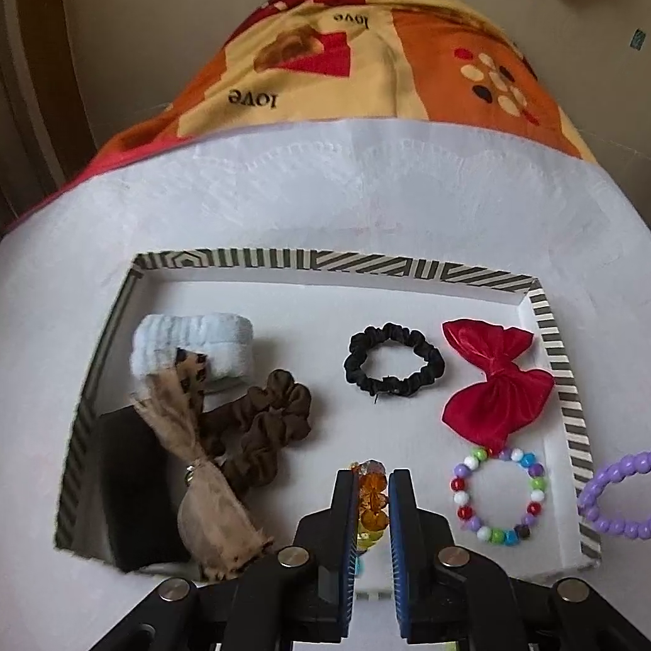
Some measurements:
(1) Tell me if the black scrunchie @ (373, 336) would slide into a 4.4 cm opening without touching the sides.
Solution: no
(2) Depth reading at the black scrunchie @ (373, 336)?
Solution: 27.4 cm
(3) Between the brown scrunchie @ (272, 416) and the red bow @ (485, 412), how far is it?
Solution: 13.4 cm
